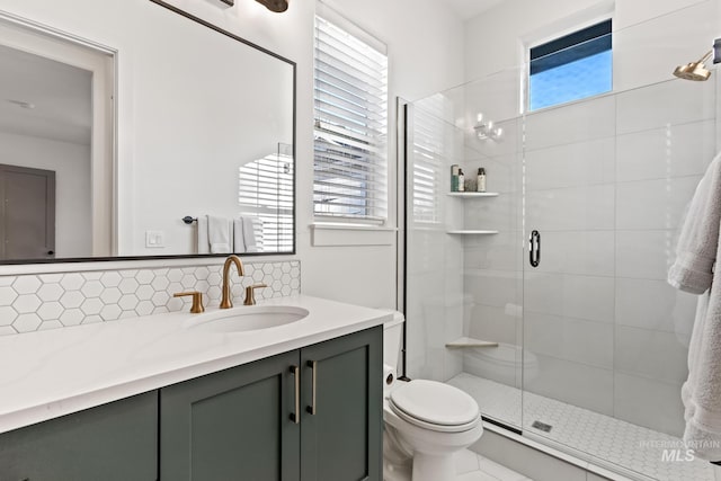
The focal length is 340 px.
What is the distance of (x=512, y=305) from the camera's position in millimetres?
2355

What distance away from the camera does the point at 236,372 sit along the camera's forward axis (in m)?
0.83

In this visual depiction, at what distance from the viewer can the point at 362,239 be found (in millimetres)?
1985

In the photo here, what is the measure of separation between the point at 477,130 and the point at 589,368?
1709 millimetres

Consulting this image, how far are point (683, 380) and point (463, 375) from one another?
121 cm

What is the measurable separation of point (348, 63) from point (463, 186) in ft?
3.86

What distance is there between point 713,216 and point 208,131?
63.4 inches

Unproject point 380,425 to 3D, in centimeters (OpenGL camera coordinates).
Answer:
(7, -66, -123)

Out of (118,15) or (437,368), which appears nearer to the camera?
(118,15)

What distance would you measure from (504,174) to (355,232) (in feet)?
3.88

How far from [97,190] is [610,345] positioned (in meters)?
2.62

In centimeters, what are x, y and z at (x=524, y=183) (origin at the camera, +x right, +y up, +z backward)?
(109, 38, -228)

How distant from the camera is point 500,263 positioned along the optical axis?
7.84 ft

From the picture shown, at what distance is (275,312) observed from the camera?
1354 mm

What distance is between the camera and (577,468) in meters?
1.59

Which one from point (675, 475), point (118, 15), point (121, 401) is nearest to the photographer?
point (121, 401)

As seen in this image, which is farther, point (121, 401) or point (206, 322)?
point (206, 322)

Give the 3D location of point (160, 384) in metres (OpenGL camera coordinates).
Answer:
(-0.40, -0.29, -0.69)

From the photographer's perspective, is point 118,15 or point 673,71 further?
point 673,71

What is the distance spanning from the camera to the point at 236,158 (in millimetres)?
1448

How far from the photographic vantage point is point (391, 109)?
2.18m

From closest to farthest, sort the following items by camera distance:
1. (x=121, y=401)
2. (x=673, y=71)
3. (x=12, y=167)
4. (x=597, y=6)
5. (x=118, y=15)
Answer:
(x=121, y=401) → (x=12, y=167) → (x=118, y=15) → (x=673, y=71) → (x=597, y=6)

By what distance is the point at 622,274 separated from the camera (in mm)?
2006
